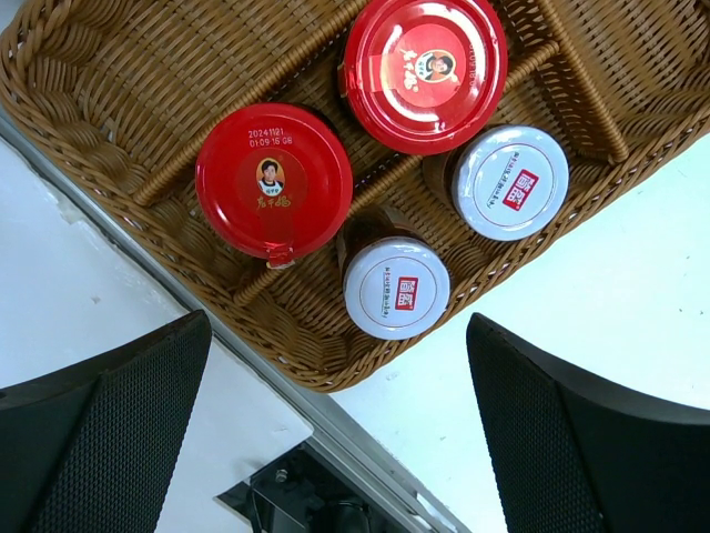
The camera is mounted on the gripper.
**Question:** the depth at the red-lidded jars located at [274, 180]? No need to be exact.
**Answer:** 0.18 meters

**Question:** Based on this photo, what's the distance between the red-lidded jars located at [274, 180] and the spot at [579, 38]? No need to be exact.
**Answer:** 0.25 meters

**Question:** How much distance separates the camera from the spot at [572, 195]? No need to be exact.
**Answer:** 0.29 meters

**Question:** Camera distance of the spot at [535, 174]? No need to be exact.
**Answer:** 0.23 meters

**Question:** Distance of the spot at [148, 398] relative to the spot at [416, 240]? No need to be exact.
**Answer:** 0.17 meters

